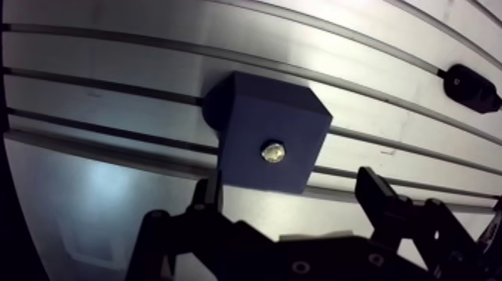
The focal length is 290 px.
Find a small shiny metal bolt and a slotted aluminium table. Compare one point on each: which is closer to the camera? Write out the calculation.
Small shiny metal bolt: pixel (273, 152), depth ≈ 21.5 cm
Slotted aluminium table: pixel (112, 45), depth ≈ 23.7 cm
Comparison: 21.5 < 23.7
Answer: small shiny metal bolt
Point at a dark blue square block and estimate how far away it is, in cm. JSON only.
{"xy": [254, 119], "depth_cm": 20.4}
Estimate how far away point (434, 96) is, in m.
0.27
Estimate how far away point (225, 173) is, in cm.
22.5
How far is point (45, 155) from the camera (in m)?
0.28
